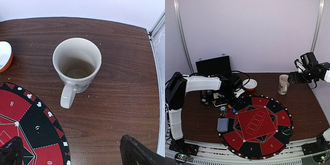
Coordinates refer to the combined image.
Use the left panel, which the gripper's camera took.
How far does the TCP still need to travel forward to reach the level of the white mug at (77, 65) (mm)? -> 249
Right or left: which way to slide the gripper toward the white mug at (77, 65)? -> right
